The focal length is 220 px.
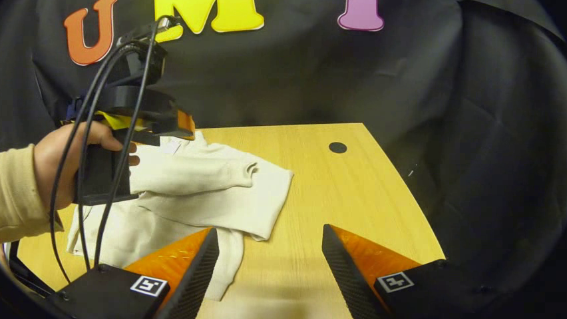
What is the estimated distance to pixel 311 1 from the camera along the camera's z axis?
465 mm

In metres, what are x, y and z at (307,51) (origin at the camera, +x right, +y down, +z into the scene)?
(0.080, -0.378, 0.587)

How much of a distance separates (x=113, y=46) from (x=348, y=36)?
32.53 inches

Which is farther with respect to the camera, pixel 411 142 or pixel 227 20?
pixel 411 142

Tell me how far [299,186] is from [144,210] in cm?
38.0

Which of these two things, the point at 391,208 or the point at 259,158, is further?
the point at 259,158

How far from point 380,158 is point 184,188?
55.2cm

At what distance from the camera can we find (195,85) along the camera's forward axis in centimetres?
64.6

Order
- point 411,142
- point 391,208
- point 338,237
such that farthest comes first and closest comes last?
1. point 411,142
2. point 391,208
3. point 338,237

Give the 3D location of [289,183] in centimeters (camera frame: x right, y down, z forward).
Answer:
(1.4, 6.6, 51.6)

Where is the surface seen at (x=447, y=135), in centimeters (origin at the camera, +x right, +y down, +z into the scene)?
(68.7, -9.3, 69.3)

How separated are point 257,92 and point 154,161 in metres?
0.422

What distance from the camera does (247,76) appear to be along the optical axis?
641mm

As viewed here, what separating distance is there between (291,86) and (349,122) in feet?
0.909

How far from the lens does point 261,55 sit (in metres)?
0.590

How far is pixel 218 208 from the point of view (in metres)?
0.431

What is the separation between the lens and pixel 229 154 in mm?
598

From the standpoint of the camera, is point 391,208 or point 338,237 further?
point 391,208

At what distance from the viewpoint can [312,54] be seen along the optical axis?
595mm

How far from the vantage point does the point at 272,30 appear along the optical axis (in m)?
0.534

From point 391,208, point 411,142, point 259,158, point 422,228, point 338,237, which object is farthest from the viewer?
point 411,142

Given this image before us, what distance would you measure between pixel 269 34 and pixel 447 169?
0.881m

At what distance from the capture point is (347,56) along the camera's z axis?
59.8 centimetres
